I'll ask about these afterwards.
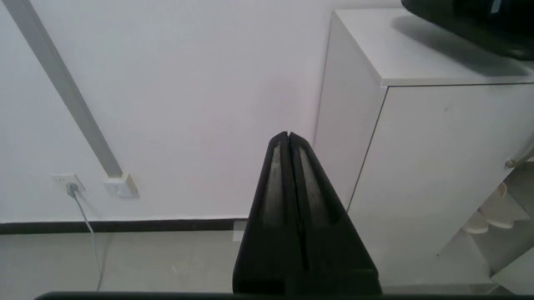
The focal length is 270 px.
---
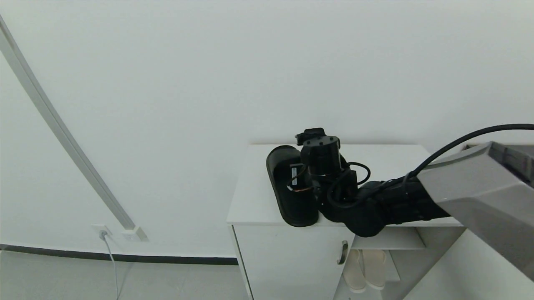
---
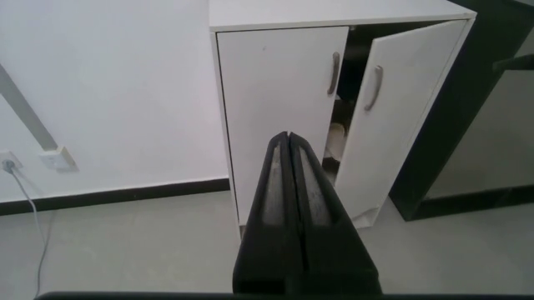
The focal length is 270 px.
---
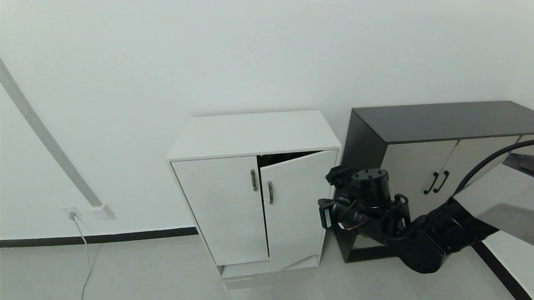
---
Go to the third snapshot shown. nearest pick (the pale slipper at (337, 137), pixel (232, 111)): pixel (232, 111)
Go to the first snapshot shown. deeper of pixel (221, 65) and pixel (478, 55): pixel (221, 65)
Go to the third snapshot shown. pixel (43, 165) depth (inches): 37
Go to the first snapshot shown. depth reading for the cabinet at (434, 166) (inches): 16
